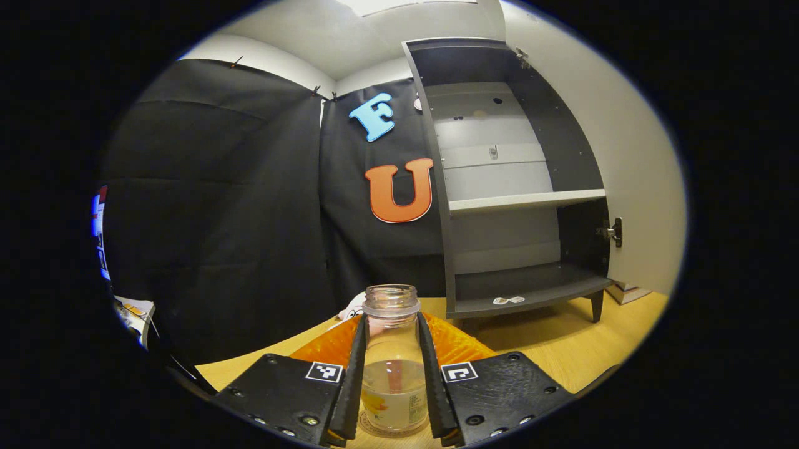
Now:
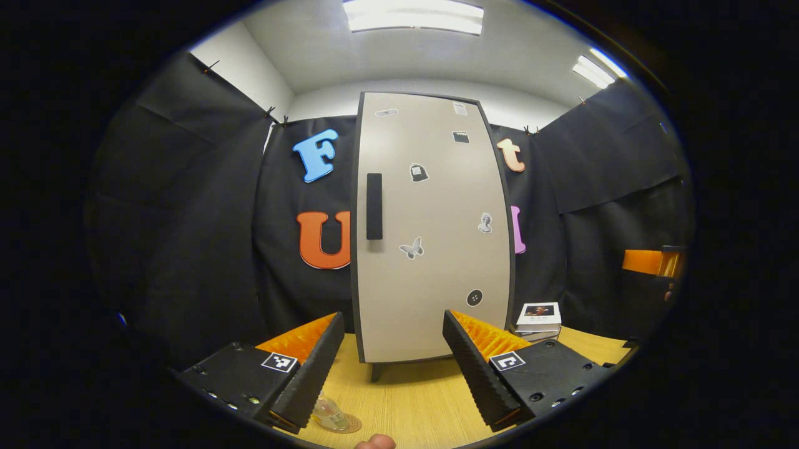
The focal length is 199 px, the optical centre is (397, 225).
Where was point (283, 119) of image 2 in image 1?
[331, 95]
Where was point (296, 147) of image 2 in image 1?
[352, 114]
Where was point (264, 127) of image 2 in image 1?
[315, 104]
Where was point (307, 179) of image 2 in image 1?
[370, 139]
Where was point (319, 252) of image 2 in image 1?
[393, 205]
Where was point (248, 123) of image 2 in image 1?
[297, 101]
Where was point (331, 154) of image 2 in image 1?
[389, 113]
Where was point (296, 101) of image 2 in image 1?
[339, 84]
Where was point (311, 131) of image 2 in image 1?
[364, 99]
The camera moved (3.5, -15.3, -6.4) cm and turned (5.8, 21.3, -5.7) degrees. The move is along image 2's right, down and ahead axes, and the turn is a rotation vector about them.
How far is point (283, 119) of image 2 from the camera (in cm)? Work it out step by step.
Same point in image 1: (331, 95)
Lens distortion: too large to triangulate
Depth by eye ≈ 90.6 cm
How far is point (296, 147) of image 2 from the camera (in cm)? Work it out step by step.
Same point in image 1: (352, 114)
Lens distortion: too large to triangulate
Depth by eye ≈ 85.8 cm
